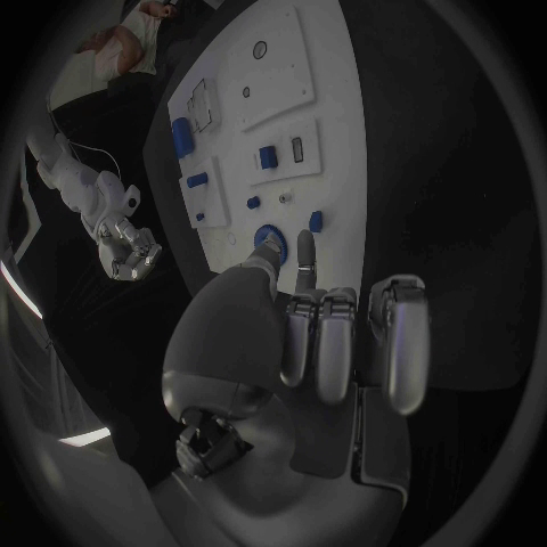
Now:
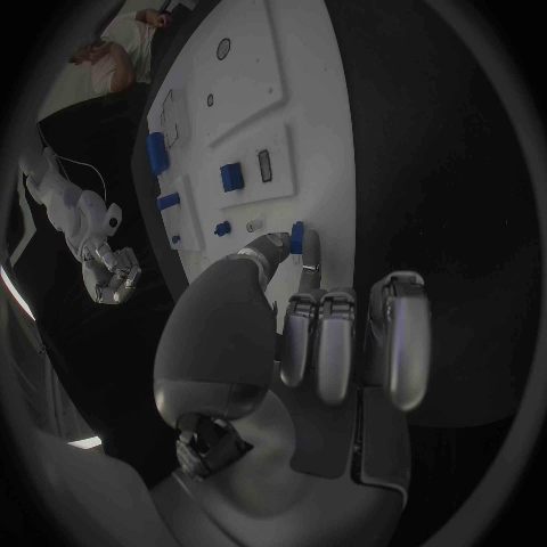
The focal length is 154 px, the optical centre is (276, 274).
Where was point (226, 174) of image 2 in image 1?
[264, 155]
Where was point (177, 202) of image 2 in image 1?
[204, 181]
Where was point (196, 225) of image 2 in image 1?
[224, 201]
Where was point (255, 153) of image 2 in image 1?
[289, 139]
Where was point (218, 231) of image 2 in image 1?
[249, 205]
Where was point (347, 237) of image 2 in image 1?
[361, 206]
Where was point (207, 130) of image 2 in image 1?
[243, 117]
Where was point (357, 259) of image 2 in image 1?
[368, 223]
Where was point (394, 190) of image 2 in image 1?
[396, 171]
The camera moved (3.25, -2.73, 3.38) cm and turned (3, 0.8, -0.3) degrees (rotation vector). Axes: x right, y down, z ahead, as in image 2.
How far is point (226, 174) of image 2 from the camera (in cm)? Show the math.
Same point in image 1: (264, 155)
Lens distortion: too large to triangulate
Estimated depth ~ 13.2 cm
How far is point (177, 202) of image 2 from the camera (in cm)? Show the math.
Same point in image 1: (204, 181)
Lens distortion: too large to triangulate
Estimated depth ~ 21.3 cm
